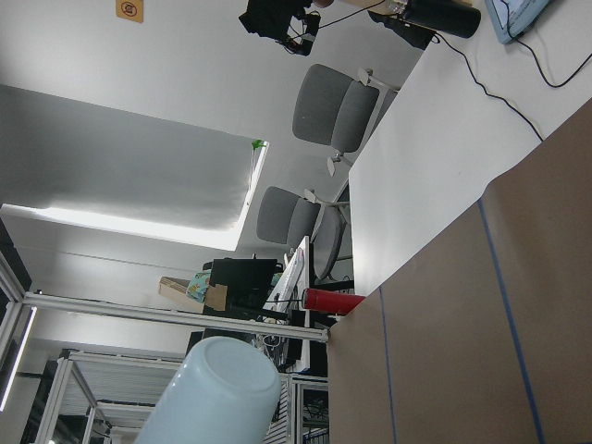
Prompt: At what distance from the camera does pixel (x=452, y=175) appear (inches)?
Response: 40.8 inches.

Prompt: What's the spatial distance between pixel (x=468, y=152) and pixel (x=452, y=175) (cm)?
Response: 7.0 centimetres.

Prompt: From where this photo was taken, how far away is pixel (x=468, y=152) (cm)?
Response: 99.0 centimetres.

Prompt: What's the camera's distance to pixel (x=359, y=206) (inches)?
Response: 63.0 inches.

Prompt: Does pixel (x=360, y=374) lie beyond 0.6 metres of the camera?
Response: Yep.

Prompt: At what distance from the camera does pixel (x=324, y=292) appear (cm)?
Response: 130.3 centimetres.

